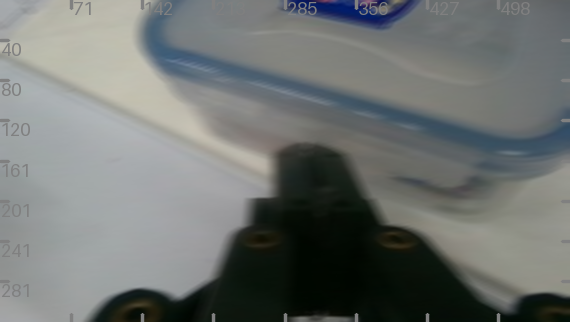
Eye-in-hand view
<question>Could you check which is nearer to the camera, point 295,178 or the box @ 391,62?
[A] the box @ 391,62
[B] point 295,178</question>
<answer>B</answer>
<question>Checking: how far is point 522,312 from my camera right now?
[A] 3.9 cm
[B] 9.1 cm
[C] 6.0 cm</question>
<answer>C</answer>
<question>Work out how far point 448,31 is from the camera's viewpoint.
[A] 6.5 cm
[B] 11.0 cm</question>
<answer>B</answer>
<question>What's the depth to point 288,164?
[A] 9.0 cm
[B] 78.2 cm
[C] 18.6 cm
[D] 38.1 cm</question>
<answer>A</answer>
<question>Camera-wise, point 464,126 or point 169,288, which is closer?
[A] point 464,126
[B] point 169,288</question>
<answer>A</answer>
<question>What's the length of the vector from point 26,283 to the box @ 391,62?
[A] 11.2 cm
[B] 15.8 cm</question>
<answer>B</answer>
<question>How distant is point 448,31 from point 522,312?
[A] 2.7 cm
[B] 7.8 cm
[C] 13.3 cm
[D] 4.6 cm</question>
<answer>B</answer>
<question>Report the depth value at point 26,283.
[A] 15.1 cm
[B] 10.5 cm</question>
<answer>A</answer>
